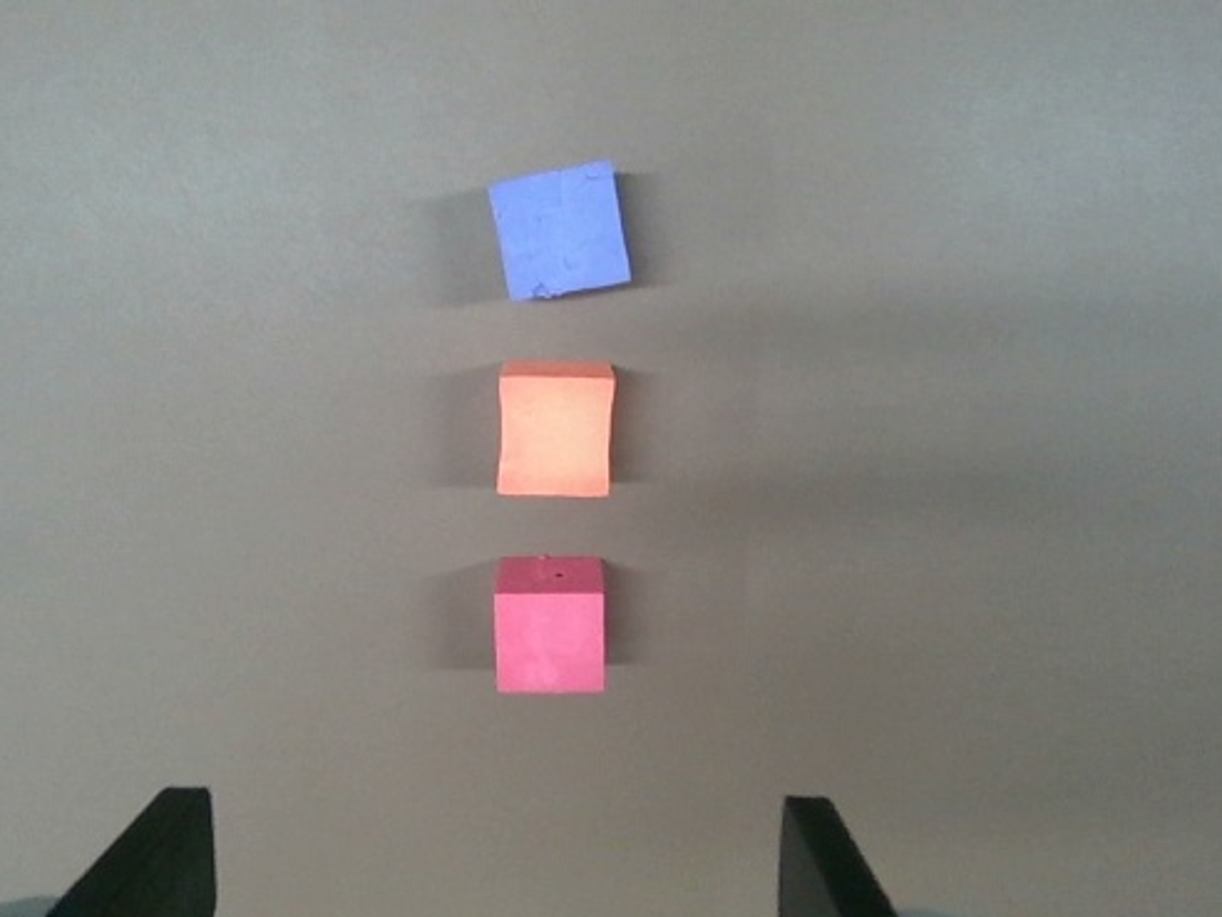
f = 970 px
Is the purple-blue block near <560, 227> too wide to fit between gripper fingers opened all the way to 3 cm?
1. No 2. Yes

2.

In the photo, compared with the orange block near <555, 401>, is the purple-blue block near <560, 227> down or up?
1. up 2. down

1.

